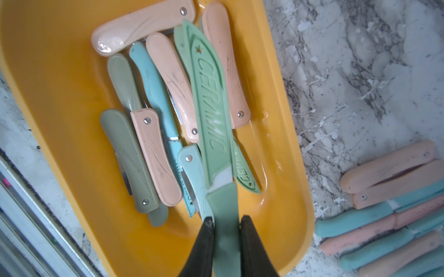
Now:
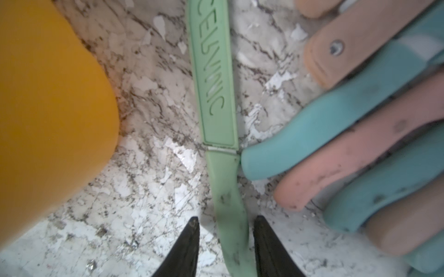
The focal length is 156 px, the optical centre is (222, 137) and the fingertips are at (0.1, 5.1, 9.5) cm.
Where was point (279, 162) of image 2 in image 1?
[330, 232]
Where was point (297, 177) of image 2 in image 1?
[335, 242]
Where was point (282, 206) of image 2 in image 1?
[324, 252]
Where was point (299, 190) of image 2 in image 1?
[336, 248]
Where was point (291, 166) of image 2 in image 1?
[334, 236]
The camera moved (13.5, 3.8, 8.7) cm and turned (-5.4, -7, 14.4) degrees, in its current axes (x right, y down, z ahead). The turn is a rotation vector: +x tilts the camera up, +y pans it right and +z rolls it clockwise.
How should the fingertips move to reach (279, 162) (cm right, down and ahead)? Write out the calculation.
Same point in image 1: (330, 232)
Lens distortion: small
With the camera's turn undone = (330, 232) rotated by (5.4, 7, -14.4) degrees = (375, 188)
Shift in x = 375 − 279 = 96 px
Pixels from centre = 375 − 222 = 153 px
Depth = (focal length × move right − pixels from centre × move ahead) / shift = (156 × 13.5 − 153 × 8.7) / 96 = (2106 − 1331.1) / 96 = 774.9 / 96 = 8.1 cm
Right of the camera = (x − centre x) × depth / focal length = (279 − 222) × 8.1 / 156 = 3.0 cm
Down from the camera = (y − centre y) × depth / focal length = (162 − 137) × 8.1 / 156 = 1.3 cm
From the fingertips = (right, down, depth) − fingertips = (3.0, 1.3, 8.1) − (0.1, 5.1, 9.5) = (2.9, -3.8, -1.4) cm
Is that point where the fingertips would close? no
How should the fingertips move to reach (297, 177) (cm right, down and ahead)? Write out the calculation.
Same point in image 1: (335, 242)
Lens distortion: small
With the camera's turn undone = (335, 242) rotated by (5.4, 7, -14.4) degrees = (383, 197)
Shift in x = 383 − 297 = 86 px
Pixels from centre = 383 − 222 = 161 px
Depth = (focal length × move right − pixels from centre × move ahead) / shift = (156 × 13.5 − 161 × 8.7) / 86 = (2106 − 1400.7) / 86 = 705.3 / 86 = 8.2 cm
Right of the camera = (x − centre x) × depth / focal length = (297 − 222) × 8.2 / 156 = 3.9 cm
Down from the camera = (y − centre y) × depth / focal length = (177 − 137) × 8.2 / 156 = 2.1 cm
From the fingertips = (right, down, depth) − fingertips = (3.9, 2.1, 8.2) − (0.1, 5.1, 9.5) = (3.8, -3.0, -1.3) cm
Is that point where the fingertips would close? no
